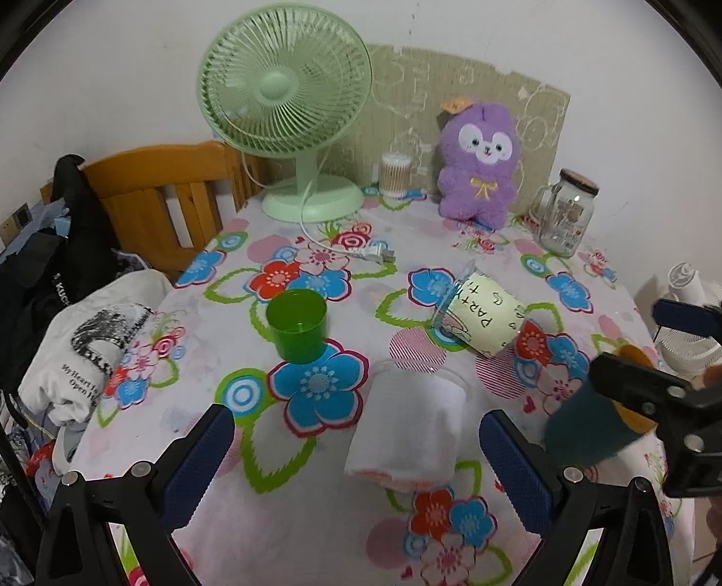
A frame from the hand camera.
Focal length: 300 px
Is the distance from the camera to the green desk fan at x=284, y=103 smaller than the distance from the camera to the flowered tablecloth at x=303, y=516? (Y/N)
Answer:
N
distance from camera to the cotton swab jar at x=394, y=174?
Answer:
about 48.5 cm
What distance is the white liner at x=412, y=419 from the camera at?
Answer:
about 15.5 cm
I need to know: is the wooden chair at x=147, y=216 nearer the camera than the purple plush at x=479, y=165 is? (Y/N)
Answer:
N
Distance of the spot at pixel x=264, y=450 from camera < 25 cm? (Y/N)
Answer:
Y
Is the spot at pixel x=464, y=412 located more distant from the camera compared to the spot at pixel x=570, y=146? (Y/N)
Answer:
N
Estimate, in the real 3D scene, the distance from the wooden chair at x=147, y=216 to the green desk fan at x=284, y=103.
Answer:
about 58.1 cm
